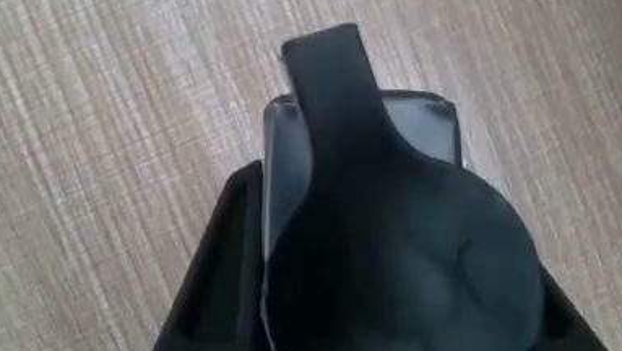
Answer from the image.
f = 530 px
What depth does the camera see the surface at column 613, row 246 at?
8.1 inches

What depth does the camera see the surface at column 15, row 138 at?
7.4 inches

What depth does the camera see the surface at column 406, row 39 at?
7.9 inches

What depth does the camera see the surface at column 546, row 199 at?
8.0 inches

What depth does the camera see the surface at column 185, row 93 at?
7.6 inches

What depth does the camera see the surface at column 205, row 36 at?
7.6 inches

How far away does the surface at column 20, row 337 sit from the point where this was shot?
7.3 inches

